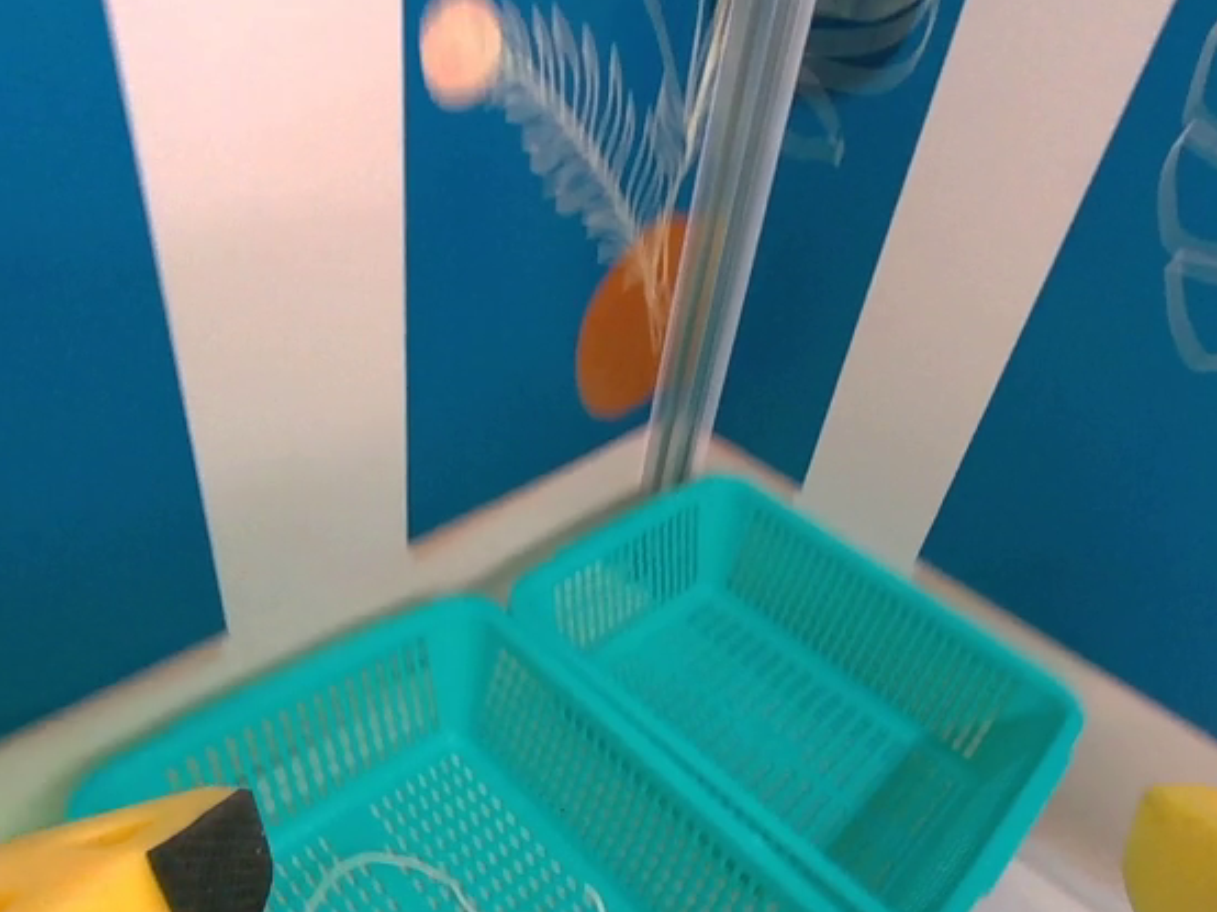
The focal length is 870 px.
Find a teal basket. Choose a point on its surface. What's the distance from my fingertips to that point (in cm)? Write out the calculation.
Where the fingertips would meet: pixel (694, 830), depth ≈ 9.4 cm
Teal basket: pixel (895, 746), depth ≈ 68.5 cm
Forward = object depth − fingertip depth = 68.5 − 9.4 = 59.1 cm
Right of the fingertips ≈ 16.9 cm
Down from the fingertips ≈ 15.4 cm
Straight-line distance = √(forward² + right² + down²) = √(59.1² + 16.9² + 15.4²) = 63.4 cm
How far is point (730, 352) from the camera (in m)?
0.715
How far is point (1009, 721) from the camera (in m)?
0.636
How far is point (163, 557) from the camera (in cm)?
43.6
